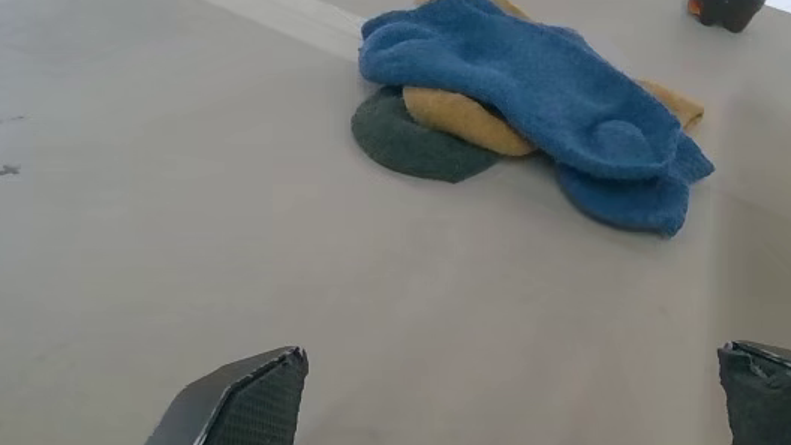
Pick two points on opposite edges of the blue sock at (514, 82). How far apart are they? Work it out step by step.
Physical size ≈ 17.7 cm
Edge pixels: (399, 12), (685, 187)
Apparent size = √((685 - 399)² + (187 - 12)²) = 335 px
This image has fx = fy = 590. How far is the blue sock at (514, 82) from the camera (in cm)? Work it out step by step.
Distance = focal length · physical size / apparent size = 590 · 17.7 / 335 = 31.2 cm
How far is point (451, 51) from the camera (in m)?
0.301
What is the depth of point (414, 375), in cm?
19.0
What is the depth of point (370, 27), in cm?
31.9
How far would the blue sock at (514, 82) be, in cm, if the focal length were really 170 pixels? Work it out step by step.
Distance = focal length · physical size / apparent size = 170 · 17.7 / 335 = 9.0 cm
